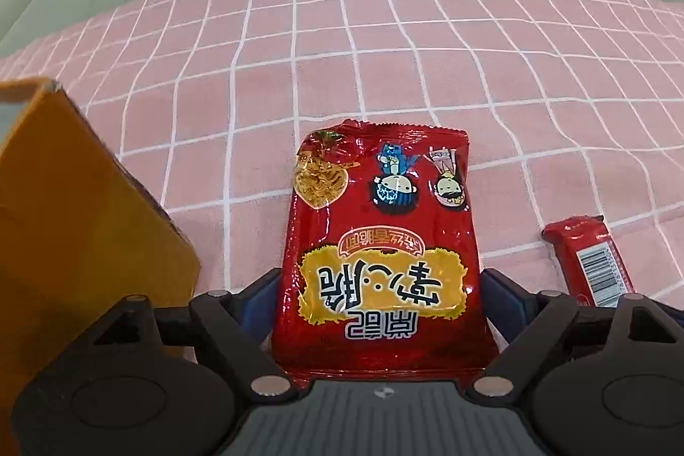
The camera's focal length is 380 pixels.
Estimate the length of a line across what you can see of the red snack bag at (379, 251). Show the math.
Physical size ≈ 7.1 cm
Edges: (284, 251), (477, 251)
Size in pixels = 477 - 284 = 193 px
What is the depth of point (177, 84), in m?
0.222
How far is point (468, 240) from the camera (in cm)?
14.0
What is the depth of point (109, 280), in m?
0.093
